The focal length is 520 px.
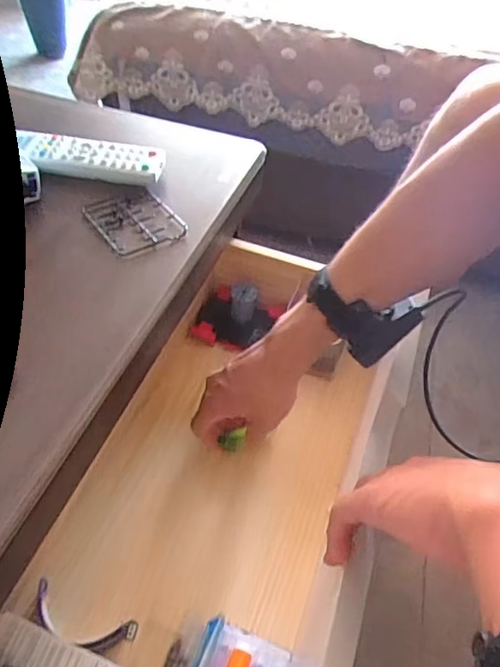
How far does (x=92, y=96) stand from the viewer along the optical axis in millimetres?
958

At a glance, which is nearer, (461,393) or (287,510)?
(287,510)

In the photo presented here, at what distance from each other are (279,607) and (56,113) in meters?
0.62

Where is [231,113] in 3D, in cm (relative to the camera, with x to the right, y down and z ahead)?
(-3.3, -39.9, 95.3)

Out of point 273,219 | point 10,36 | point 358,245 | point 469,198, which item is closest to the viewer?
point 469,198

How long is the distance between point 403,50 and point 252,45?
0.25m

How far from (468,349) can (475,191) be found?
73.1 centimetres

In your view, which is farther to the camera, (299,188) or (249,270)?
(299,188)

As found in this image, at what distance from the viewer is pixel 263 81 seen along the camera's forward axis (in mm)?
905

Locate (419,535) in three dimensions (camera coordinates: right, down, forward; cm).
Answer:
(8.1, 9.6, 25.0)

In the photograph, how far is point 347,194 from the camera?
1019 millimetres

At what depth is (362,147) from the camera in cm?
93.4

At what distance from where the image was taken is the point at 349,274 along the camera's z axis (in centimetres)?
41.4

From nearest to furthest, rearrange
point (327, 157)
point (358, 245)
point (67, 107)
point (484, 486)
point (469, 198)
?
point (484, 486) < point (469, 198) < point (358, 245) < point (67, 107) < point (327, 157)

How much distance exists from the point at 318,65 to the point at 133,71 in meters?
0.33

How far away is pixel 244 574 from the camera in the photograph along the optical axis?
545mm

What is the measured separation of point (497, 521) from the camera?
0.20 metres

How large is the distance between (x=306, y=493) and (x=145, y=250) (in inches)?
13.07

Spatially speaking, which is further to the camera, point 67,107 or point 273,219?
point 273,219

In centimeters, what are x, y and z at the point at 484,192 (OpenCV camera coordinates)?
(14.8, -8.9, 33.3)

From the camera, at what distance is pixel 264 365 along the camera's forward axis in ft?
1.55

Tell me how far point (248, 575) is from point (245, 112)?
763mm

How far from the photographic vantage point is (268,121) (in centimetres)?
94.7
